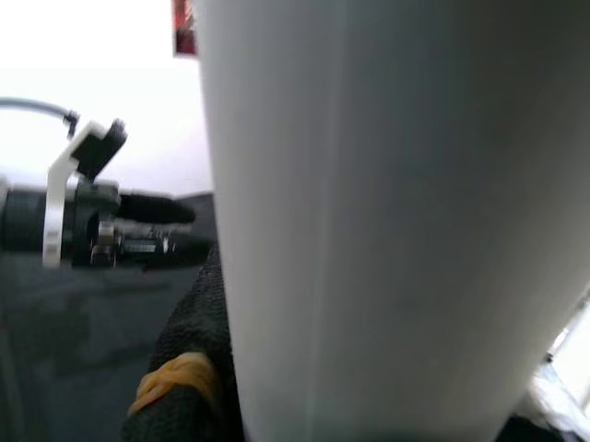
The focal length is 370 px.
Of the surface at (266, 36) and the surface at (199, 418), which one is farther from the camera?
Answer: surface at (199, 418)
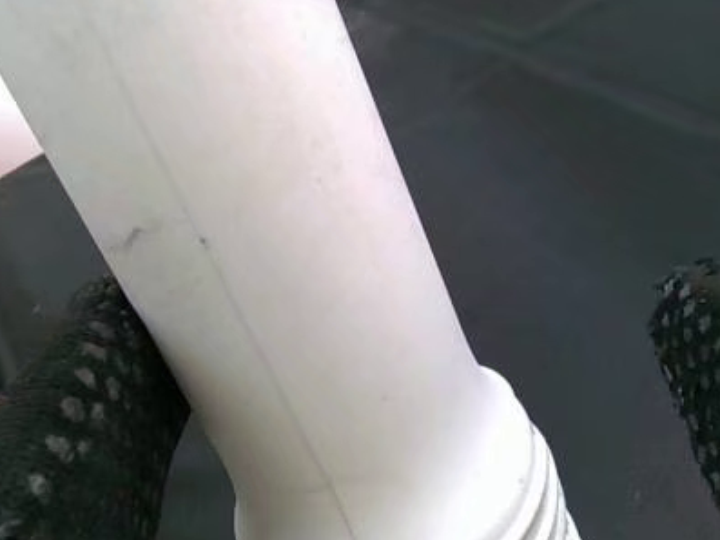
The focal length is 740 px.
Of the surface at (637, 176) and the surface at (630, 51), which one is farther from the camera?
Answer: surface at (630, 51)
